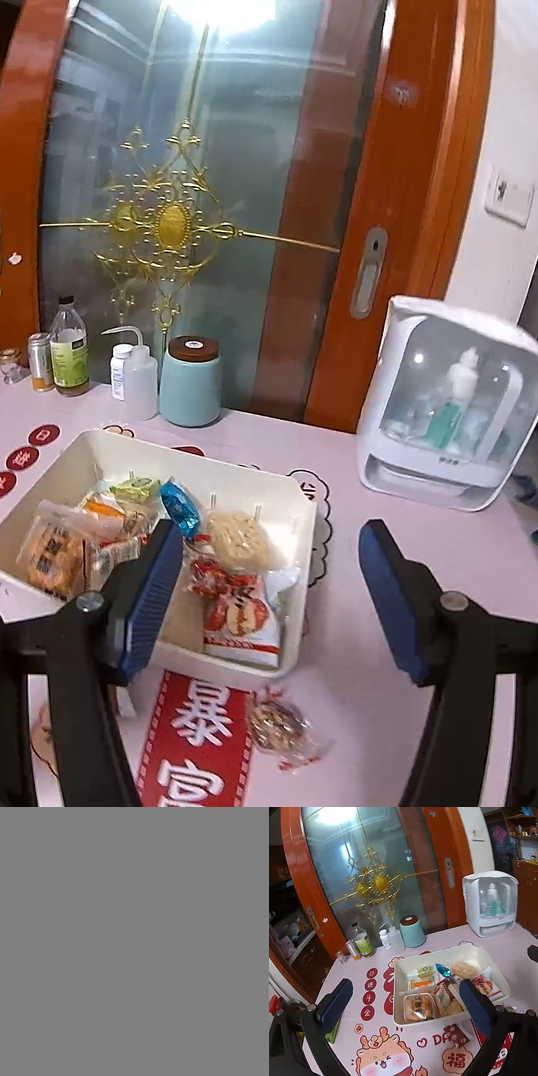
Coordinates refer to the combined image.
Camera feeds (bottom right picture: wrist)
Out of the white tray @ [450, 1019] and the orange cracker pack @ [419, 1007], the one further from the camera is the orange cracker pack.
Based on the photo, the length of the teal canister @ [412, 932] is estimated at 0.159 meters.
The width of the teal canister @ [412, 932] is 0.103 meters.
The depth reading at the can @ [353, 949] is 0.647 meters.
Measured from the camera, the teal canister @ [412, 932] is 0.598 meters away.
